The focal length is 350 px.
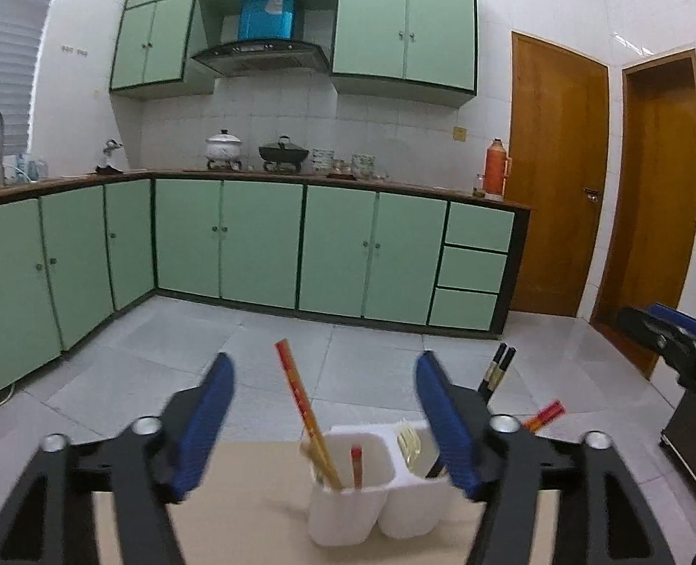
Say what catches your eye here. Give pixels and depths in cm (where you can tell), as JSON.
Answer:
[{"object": "beige bench", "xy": [235, 530], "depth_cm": 27.8}, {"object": "red-and-tan chopsticks", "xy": [305, 413], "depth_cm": 28.4}, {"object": "short red-tipped stick", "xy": [357, 466]}]

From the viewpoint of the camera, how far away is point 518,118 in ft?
6.32

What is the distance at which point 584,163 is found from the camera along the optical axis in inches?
77.55

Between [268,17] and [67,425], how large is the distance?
2306 millimetres

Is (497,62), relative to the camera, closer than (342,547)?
No

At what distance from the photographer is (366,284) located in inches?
72.00

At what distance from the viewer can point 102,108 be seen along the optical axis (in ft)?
5.33

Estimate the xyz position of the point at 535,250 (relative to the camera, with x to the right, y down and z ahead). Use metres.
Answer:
(1.360, -0.217, 2.217)

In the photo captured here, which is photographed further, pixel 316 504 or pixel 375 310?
pixel 375 310

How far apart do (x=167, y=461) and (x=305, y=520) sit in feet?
1.05

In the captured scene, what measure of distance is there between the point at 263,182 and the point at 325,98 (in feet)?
2.63

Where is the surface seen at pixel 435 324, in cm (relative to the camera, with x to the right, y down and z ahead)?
(49.0, 23.4, 187.2)

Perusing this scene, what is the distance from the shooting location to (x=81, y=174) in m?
1.60

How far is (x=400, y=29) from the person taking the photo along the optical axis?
4.755 feet

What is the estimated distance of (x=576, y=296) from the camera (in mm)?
2308

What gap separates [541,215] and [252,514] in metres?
2.46

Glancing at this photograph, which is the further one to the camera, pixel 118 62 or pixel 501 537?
pixel 118 62

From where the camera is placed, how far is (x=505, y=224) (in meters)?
1.65
